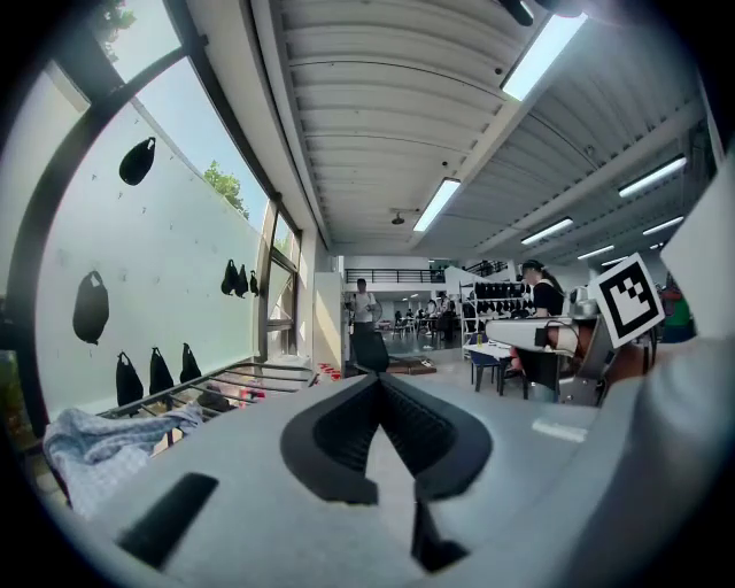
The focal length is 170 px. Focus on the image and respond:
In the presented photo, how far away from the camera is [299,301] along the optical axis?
2456 mm

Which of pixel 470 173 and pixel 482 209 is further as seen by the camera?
pixel 482 209

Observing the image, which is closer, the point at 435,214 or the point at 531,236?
the point at 435,214

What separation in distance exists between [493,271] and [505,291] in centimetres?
98.4

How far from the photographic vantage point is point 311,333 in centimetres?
239.6

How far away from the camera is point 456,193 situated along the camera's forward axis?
1784 mm

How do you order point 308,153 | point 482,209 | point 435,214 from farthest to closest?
point 482,209 → point 435,214 → point 308,153

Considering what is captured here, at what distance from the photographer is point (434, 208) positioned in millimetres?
2013

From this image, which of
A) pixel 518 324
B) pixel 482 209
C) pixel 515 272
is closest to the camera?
pixel 518 324

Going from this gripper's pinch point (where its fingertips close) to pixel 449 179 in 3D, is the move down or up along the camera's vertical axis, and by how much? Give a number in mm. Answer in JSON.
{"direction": "up", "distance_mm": 1191}

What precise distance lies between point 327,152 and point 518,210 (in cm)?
314.3

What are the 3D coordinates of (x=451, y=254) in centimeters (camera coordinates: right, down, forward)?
(195.2, -88.3, 401.5)

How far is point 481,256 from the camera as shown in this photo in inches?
157.09

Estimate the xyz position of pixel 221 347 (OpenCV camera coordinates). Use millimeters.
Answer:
(-1105, 419, 996)

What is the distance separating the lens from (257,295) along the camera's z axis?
4.819ft

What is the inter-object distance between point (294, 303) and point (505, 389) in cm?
326.5

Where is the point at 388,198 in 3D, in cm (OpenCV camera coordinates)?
(23.6, -134.8, 235.8)

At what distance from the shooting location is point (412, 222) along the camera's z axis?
301.2cm

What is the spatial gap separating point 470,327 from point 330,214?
3852 millimetres

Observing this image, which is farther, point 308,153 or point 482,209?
point 482,209

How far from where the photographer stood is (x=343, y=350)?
2.633m

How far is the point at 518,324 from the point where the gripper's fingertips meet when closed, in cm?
15.5

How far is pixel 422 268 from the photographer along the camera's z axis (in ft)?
15.503

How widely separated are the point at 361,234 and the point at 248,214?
2.448 metres

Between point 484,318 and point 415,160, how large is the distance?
3390 mm

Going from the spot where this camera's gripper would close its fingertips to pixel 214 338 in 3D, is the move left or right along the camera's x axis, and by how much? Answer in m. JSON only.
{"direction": "left", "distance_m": 1.101}

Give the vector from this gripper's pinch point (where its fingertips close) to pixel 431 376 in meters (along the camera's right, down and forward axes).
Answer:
(1.061, 1.519, 2.780)
